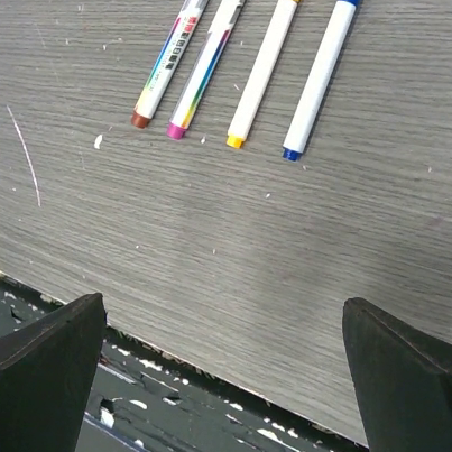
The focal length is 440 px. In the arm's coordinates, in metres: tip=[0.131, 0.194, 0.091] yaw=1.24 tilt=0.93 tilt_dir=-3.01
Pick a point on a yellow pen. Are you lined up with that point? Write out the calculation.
Yellow pen: pixel (287, 3)
Spot straight below the gripper: (307, 278)
Error right in the image ≈ -0.007 m
Error up in the image ≈ 0.130 m
Image right, in the arm's axes = (cos(yaw), sin(yaw)) = (cos(1.24), sin(1.24)) = (0.325, 0.946)
Image up, in the arm's axes = (-sin(yaw), cos(yaw)) = (-0.946, 0.325)
Move = error right × image right + error up × image up = -0.007 × (0.325, 0.946) + 0.130 × (-0.946, 0.325) = (-0.125, 0.036) m
New position = tip + move = (0.131, 0.194) + (-0.125, 0.036) = (0.006, 0.230) m
Length of the move = √((-0.125)² + 0.036²) = 0.130 m
Lined up (within 0.02 m)? 0.130 ≥ 0.02, so no
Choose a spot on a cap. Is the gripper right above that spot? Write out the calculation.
Cap: pixel (140, 121)
Spot straight below the gripper: (307, 278)
Error right in the image ≈ -0.097 m
Error up in the image ≈ 0.086 m
Image right, in the arm's axes = (cos(yaw), sin(yaw)) = (cos(1.24), sin(1.24)) = (0.325, 0.946)
Image up, in the arm's axes = (-sin(yaw), cos(yaw)) = (-0.946, 0.325)
Move = error right × image right + error up × image up = -0.097 × (0.325, 0.946) + 0.086 × (-0.946, 0.325) = (-0.113, -0.064) m
New position = tip + move = (0.131, 0.194) + (-0.113, -0.064) = (0.018, 0.130) m
Length of the move = √((-0.113)² + (-0.064)²) = 0.130 m
Lined up (within 0.02 m)? 0.130 ≥ 0.02, so no
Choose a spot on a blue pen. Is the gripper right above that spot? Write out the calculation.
Blue pen: pixel (342, 15)
Spot straight below the gripper: (307, 278)
Error right in the image ≈ 0.019 m
Error up in the image ≈ 0.119 m
Image right, in the arm's axes = (cos(yaw), sin(yaw)) = (cos(1.24), sin(1.24)) = (0.325, 0.946)
Image up, in the arm's axes = (-sin(yaw), cos(yaw)) = (-0.946, 0.325)
Move = error right × image right + error up × image up = 0.019 × (0.325, 0.946) + 0.119 × (-0.946, 0.325) = (-0.106, 0.057) m
New position = tip + move = (0.131, 0.194) + (-0.106, 0.057) = (0.025, 0.251) m
Length of the move = √((-0.106)² + 0.057²) = 0.120 m
Lined up (within 0.02 m)? 0.120 ≥ 0.02, so no
